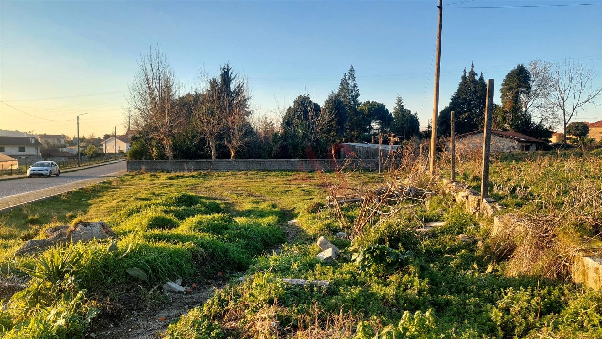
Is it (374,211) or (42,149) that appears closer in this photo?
(374,211)

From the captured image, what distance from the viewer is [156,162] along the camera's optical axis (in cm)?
2436

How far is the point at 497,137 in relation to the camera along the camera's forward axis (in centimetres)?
3019

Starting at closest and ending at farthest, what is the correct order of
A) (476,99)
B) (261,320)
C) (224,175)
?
(261,320) < (224,175) < (476,99)

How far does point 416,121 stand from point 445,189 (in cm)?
3588

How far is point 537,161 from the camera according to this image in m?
10.1

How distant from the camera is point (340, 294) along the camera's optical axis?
3711mm

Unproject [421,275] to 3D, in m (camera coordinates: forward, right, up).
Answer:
(4.33, 1.58, -1.39)

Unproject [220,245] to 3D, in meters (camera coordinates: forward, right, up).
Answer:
(5.83, -1.43, -1.34)

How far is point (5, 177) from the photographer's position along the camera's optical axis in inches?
939

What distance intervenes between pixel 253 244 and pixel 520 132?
3945 cm

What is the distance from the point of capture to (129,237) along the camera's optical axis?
560cm

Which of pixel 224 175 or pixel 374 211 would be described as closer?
pixel 374 211

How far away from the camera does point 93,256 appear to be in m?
4.32

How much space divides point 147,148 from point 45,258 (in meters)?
25.3

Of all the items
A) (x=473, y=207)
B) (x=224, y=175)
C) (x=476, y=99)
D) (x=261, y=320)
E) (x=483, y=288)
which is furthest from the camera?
(x=476, y=99)

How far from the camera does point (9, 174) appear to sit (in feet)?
86.9

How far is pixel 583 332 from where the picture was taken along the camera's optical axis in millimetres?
2795

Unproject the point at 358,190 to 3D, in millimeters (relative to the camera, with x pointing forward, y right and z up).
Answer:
(7270, 1268, -453)

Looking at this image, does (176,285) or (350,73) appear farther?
(350,73)

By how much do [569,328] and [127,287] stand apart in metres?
4.83

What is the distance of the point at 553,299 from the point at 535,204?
10.1 ft

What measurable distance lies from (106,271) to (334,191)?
13.1 ft
